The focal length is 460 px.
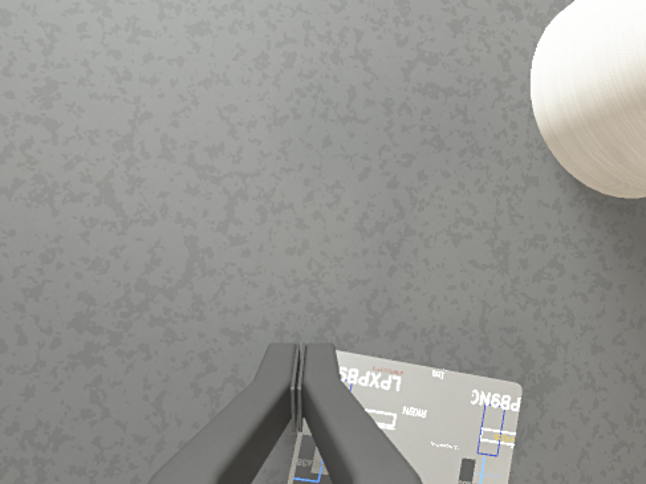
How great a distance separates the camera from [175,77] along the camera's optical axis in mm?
168

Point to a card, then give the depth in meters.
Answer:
[426, 426], 0.176 meters

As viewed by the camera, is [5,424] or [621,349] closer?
[5,424]

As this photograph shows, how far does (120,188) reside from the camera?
0.531 feet

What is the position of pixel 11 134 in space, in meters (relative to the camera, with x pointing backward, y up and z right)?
(-0.157, 0.036, -0.106)

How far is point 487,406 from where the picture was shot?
0.181 metres

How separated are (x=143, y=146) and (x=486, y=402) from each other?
16.1 centimetres

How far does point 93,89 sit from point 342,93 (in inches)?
3.54

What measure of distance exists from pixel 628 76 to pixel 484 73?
55 millimetres

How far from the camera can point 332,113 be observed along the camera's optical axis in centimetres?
17.7

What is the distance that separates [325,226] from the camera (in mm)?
174

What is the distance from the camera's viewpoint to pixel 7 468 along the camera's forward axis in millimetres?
151

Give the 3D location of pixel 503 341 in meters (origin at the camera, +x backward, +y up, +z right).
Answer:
(-0.184, -0.040, 0.072)

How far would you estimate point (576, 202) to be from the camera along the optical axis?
0.636ft

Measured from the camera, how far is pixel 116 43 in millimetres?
165

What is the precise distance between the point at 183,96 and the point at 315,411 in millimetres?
118

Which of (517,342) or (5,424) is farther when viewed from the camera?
(517,342)
